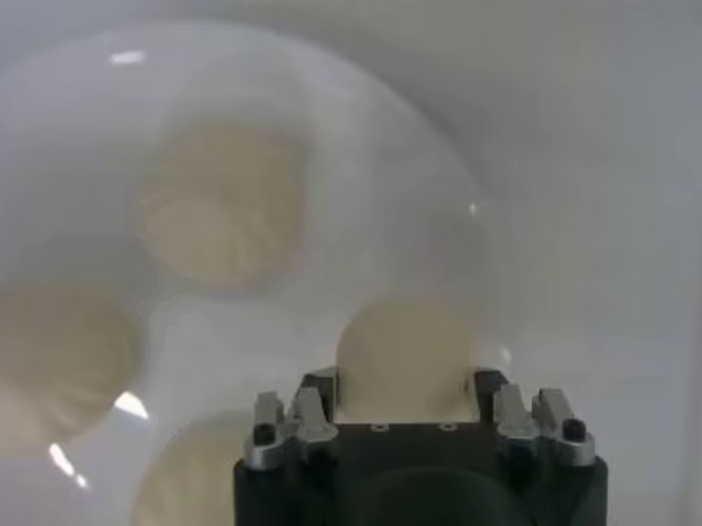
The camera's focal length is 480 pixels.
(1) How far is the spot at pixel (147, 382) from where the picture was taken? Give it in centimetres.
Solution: 24.0 cm
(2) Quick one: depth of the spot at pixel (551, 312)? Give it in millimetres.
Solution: 264 mm
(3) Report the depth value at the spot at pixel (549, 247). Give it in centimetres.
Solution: 26.3 cm
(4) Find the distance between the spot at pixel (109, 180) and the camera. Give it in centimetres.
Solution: 23.3 cm
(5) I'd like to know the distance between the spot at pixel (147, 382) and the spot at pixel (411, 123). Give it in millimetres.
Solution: 186 mm
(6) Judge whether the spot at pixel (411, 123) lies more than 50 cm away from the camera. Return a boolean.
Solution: false
